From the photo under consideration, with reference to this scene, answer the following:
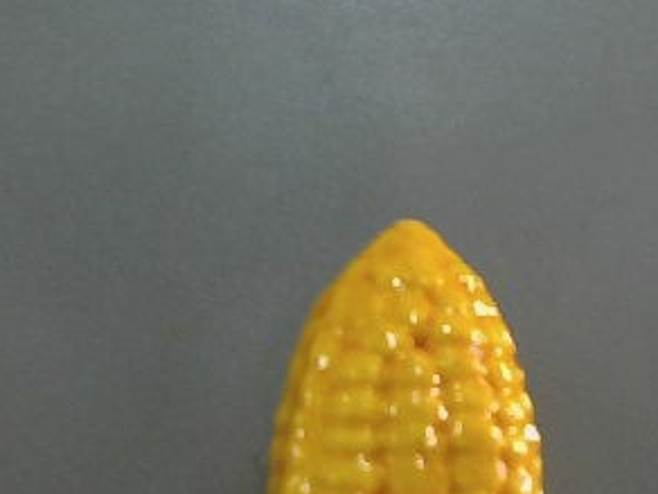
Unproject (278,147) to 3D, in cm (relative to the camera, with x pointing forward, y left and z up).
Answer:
(19.4, 1.0, 1.9)

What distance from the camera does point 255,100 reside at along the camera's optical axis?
0.20 meters

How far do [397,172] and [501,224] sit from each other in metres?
0.02

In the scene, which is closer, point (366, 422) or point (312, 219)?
point (366, 422)

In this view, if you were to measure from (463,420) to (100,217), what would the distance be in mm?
79

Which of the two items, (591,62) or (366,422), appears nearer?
(366,422)

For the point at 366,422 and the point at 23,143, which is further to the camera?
the point at 23,143

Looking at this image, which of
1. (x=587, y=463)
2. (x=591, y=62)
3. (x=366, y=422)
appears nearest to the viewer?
(x=366, y=422)

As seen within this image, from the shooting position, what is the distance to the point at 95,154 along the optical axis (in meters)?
0.19

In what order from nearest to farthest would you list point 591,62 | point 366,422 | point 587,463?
point 366,422 → point 587,463 → point 591,62

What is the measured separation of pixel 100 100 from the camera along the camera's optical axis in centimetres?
19.4

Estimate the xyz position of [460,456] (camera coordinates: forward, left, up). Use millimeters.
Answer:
(142, -18, -28)

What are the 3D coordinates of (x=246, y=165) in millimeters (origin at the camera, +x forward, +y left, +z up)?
(193, 15, 15)

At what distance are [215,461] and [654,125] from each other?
10.4 centimetres

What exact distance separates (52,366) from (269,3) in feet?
0.26

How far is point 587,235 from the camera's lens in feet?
0.64

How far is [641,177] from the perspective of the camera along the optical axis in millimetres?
199

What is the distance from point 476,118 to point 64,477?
99 millimetres

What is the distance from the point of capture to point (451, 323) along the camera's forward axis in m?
0.15

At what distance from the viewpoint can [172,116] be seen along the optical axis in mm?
194

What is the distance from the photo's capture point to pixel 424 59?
20.1 centimetres

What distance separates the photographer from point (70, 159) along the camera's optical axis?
0.623 feet
